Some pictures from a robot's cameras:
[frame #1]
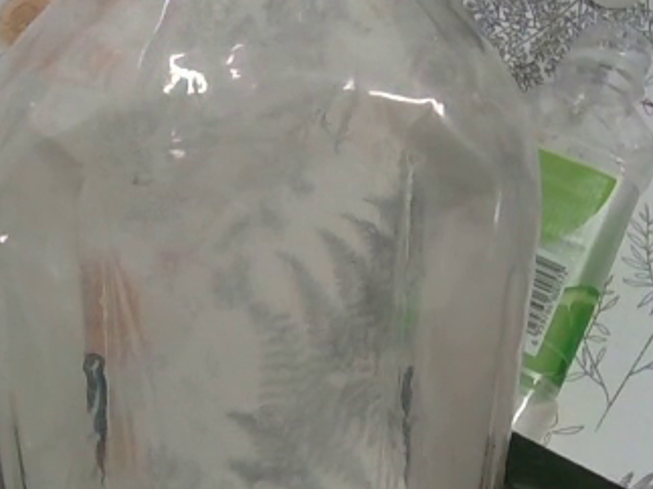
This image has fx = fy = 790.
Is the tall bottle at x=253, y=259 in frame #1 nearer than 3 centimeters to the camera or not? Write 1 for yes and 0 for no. 0
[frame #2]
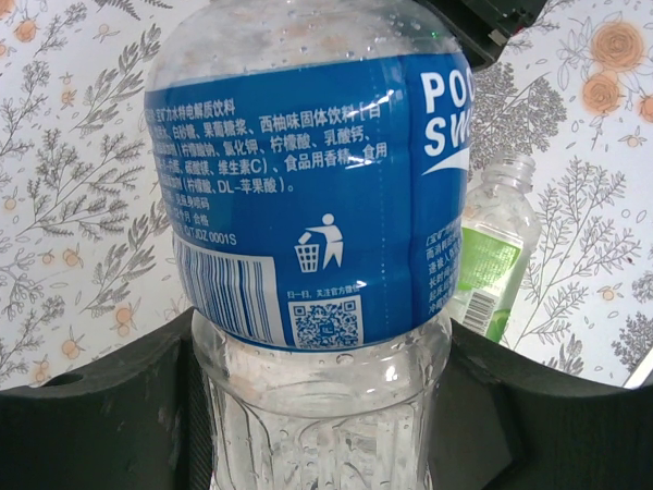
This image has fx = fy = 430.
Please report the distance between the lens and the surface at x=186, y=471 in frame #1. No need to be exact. I'd say 8 centimeters.
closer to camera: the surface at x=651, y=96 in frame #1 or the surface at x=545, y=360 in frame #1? That's the surface at x=545, y=360 in frame #1.
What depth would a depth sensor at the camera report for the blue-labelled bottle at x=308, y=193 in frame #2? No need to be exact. It's about 6 centimeters away.
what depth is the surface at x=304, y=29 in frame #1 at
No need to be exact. 7 centimeters from the camera.
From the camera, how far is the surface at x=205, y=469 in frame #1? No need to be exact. 8 centimeters or so.
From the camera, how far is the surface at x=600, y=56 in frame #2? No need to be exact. 33 centimeters, roughly.
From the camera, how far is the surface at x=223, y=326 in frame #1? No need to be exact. The depth is 7 centimeters.
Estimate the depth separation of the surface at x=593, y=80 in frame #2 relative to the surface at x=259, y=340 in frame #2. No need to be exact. Something like 26 centimeters.
